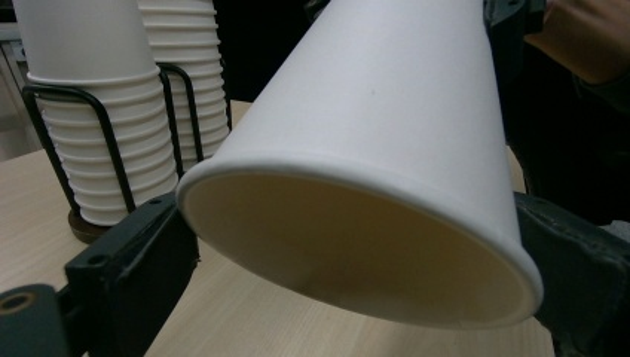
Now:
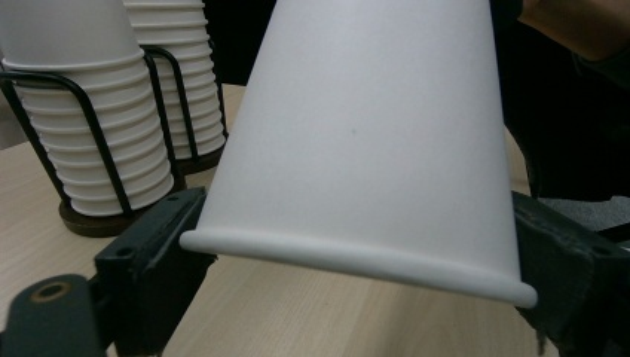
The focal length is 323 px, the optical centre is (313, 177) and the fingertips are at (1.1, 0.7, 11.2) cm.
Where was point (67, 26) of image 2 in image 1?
[91, 44]
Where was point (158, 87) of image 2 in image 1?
[170, 102]
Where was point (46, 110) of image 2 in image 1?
[64, 122]
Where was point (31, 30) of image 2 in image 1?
[57, 47]
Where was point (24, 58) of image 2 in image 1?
[48, 73]
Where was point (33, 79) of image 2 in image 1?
[55, 92]
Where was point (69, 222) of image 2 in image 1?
[77, 231]
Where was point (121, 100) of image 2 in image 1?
[135, 114]
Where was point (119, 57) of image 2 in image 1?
[136, 74]
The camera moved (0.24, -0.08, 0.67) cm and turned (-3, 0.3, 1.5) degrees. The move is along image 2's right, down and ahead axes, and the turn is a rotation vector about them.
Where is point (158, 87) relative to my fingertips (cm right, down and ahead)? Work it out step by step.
Same point in image 1: (170, 102)
Lens distortion: small
Corrected for the turn = (170, 102) rotated by (3, -0.3, -1.5) degrees = (164, 88)
Parallax in x = 164 − 158 = 6 px, too small to triangulate
Estimated depth ≈ 27.7 cm
Right of the camera ≈ -13.4 cm
Down from the camera ≈ -7.9 cm
From the fingertips = (right, down, depth) − fingertips = (-13.4, -7.9, 27.7) − (1.1, 0.7, 11.2) = (-14.5, -8.6, 16.5) cm
Between the fingers? no
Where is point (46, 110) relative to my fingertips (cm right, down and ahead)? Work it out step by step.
Same point in image 1: (64, 122)
Lens distortion: small
Corrected for the turn = (64, 122) rotated by (3, -0.3, -1.5) degrees = (57, 111)
Parallax in x = 57 − 46 = 11 px
Pixels from centre = 57 − 313 = -256 px
Depth = (focal length × move right − pixels from centre × move ahead) ÷ parallax = (323 × 0.24 − (-256) × 0.67) ÷ 11 = (77.52 − (-171.52)) ÷ 11 = 249.04 ÷ 11 = 22.6 cm
Right of the camera ≈ -18.9 cm
Down from the camera ≈ -4.8 cm
From the fingertips = (right, down, depth) − fingertips = (-18.9, -4.8, 22.6) − (1.1, 0.7, 11.2) = (-20.0, -5.5, 11.4) cm
Between the fingers? no
